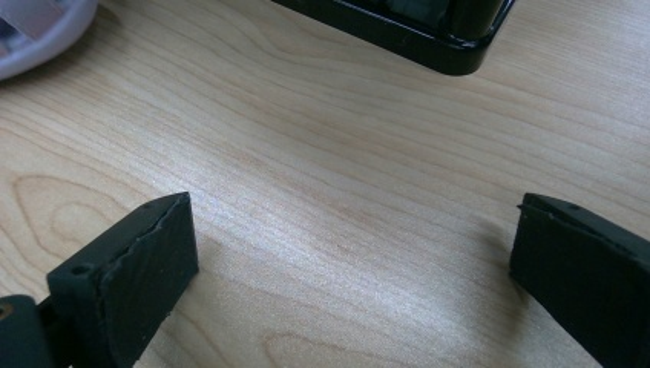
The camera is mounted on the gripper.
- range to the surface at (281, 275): 0.099 m.
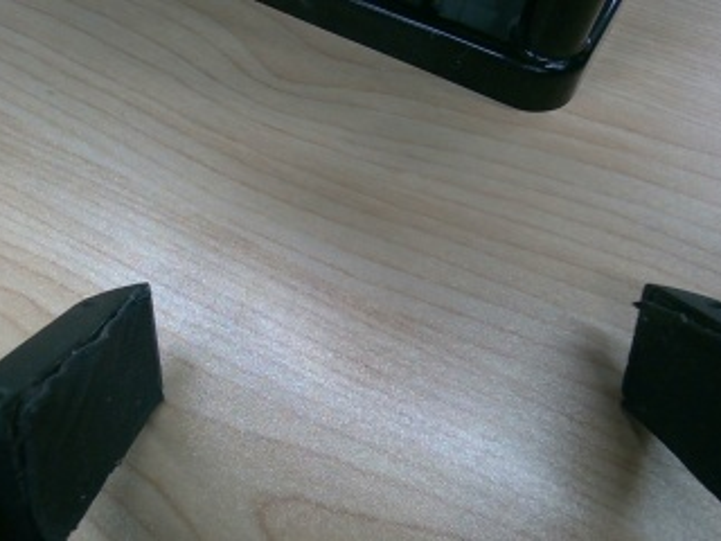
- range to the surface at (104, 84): 0.136 m.
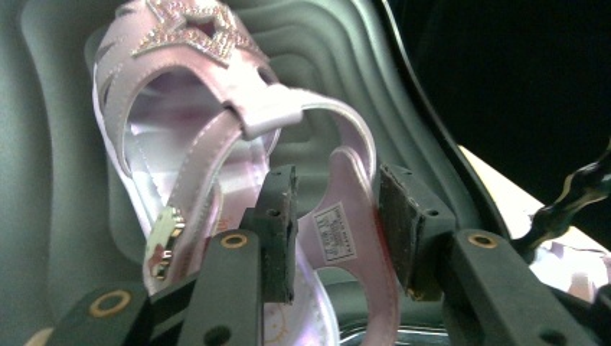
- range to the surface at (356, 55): 0.222 m.
